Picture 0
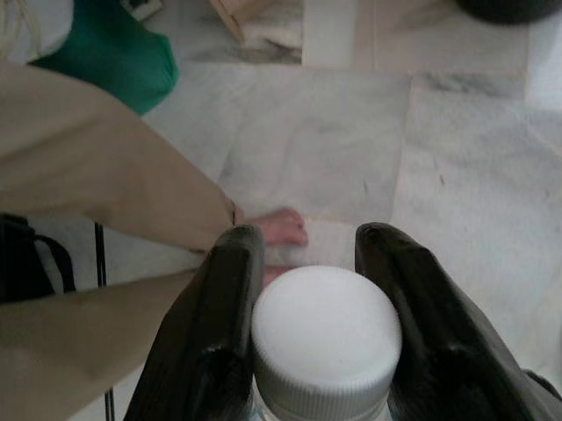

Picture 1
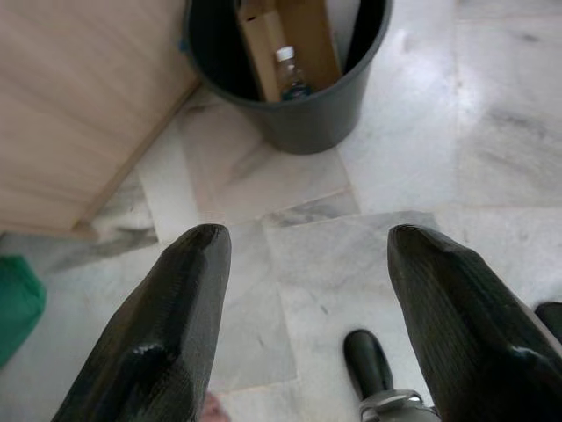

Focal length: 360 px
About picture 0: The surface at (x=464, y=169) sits 65 cm from the camera.
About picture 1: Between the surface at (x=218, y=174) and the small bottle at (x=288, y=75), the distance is 26 cm.
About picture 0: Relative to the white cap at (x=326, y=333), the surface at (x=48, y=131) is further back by 19 cm.
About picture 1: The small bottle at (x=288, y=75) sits 67 cm from the camera.
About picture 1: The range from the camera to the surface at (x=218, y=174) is 78 cm.
